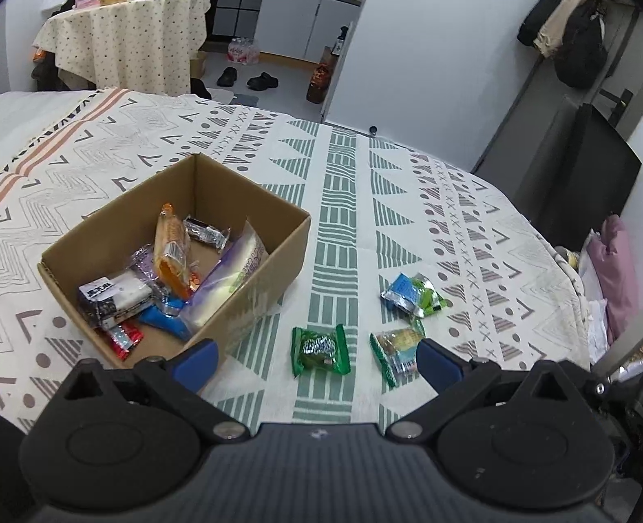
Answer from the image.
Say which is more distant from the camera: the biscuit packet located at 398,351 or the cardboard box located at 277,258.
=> the biscuit packet
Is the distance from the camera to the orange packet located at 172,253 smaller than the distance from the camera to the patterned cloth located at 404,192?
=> yes
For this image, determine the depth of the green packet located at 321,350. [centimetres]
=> 26.2 cm
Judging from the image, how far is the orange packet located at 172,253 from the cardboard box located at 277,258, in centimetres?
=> 9.2 cm
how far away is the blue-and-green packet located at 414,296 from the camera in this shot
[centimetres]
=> 33.2 cm
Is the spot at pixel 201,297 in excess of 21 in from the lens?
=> no
